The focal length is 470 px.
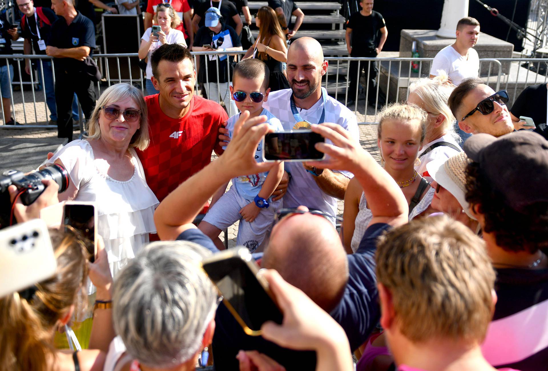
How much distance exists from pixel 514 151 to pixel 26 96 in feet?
35.2

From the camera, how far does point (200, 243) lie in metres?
1.79

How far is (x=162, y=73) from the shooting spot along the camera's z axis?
3.41 meters

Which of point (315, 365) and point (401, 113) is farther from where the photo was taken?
point (401, 113)

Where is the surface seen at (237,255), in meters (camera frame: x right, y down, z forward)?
(-0.10, 0.19, 1.24)

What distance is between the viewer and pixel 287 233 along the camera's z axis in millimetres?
1484

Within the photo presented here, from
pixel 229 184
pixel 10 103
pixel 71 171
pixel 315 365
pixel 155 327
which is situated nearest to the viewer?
pixel 155 327

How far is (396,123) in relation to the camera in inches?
118

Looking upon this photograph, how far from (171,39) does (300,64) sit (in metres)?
4.15

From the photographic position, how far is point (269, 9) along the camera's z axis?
676 cm

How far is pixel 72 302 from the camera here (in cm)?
159

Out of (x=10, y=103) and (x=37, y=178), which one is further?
(x=10, y=103)

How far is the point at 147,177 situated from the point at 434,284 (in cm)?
247

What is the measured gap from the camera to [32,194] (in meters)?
2.10

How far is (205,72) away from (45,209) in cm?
671

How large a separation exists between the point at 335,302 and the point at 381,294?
161mm

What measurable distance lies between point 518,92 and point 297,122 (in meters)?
7.06

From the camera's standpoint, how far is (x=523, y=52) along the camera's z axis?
14.5 metres

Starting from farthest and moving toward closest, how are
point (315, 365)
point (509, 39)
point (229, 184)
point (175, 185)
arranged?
point (509, 39), point (229, 184), point (175, 185), point (315, 365)

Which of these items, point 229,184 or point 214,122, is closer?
point 214,122

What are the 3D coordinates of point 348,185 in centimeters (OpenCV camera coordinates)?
(48, 0, 297)

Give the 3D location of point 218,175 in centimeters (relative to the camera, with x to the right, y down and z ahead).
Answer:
(-21, -4, 173)

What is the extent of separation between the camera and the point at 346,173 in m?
3.48
